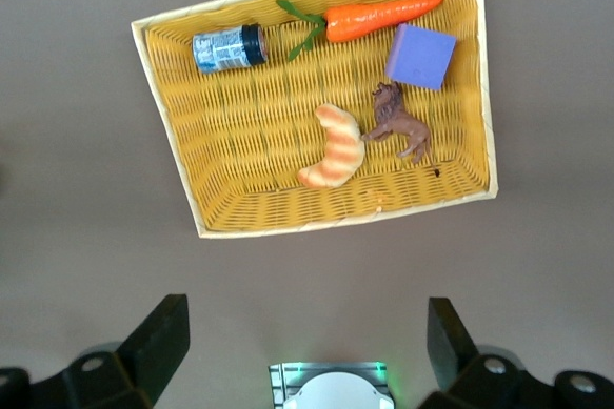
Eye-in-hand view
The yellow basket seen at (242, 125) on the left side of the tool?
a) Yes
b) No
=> a
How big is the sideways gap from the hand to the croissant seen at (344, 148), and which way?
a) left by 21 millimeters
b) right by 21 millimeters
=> b
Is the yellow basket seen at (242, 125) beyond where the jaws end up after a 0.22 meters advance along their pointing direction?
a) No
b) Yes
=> b
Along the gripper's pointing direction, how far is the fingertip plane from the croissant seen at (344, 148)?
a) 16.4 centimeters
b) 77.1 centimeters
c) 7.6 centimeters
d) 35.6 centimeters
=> d
